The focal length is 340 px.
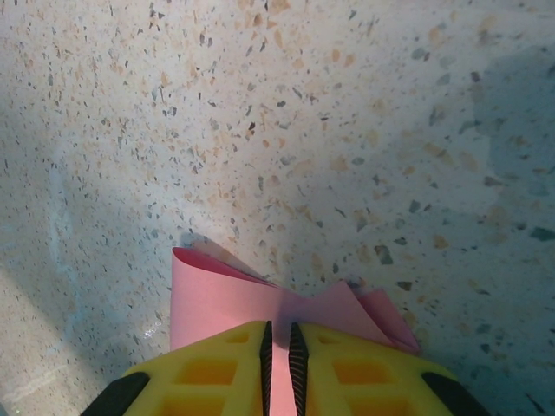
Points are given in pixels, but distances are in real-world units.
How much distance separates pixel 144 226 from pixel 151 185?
0.018 metres

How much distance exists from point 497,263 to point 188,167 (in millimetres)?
83

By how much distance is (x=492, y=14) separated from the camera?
0.177 feet

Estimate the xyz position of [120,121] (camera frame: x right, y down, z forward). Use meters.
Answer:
(-0.057, -0.032, 0.121)

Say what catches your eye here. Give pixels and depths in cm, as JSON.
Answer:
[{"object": "paper plane", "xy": [286, 308], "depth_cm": 9.2}]

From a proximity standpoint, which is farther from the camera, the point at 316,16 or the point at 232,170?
the point at 232,170

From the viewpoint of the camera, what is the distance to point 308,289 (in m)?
0.088

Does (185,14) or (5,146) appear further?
(5,146)

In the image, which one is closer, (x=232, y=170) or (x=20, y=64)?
(x=232, y=170)

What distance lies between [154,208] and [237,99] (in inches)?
2.11

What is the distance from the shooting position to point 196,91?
9.6cm

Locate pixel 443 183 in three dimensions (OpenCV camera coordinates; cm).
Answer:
(3.1, -0.5, 6.4)

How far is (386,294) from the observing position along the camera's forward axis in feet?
0.247

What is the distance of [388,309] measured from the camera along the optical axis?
7.6 centimetres

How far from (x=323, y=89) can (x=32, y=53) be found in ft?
0.482

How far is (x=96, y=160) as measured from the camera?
0.446 feet

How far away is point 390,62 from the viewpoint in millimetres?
64

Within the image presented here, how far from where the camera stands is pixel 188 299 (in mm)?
113
